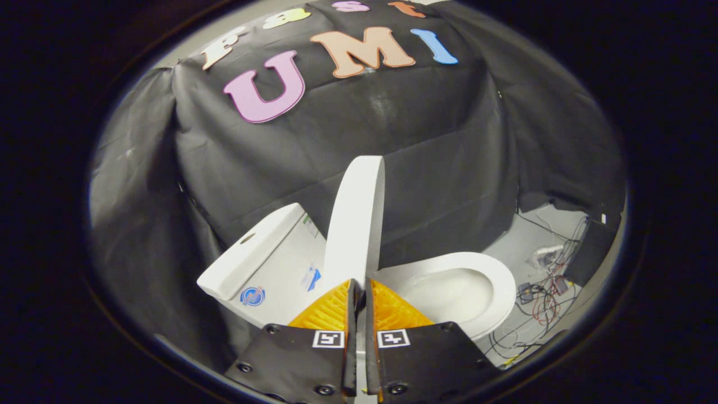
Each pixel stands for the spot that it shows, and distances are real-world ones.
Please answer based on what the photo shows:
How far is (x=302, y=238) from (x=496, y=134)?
957mm

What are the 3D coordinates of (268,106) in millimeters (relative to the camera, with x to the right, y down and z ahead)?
(-325, -403, 474)

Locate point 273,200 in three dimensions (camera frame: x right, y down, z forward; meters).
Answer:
(-0.324, -0.039, 0.605)

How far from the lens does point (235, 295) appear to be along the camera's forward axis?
7.78 inches

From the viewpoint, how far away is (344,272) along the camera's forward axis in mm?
136

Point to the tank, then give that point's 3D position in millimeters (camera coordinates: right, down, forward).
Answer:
(274,264), at (-164, 115, 297)

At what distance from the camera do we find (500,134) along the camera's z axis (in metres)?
0.64

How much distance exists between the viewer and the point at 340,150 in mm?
589

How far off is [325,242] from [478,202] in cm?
71.0

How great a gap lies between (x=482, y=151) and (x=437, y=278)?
65.9 cm

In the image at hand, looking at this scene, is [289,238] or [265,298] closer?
[265,298]

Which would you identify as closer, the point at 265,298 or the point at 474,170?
the point at 265,298

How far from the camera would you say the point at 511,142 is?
0.67 metres

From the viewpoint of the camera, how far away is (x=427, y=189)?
27.22 inches

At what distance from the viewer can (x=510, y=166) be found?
0.71 m

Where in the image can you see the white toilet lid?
(357, 224)

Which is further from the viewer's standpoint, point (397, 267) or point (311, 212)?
point (311, 212)

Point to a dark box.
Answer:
(589,252)

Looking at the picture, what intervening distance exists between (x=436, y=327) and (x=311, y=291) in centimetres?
34.6

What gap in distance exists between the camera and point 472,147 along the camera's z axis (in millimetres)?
658
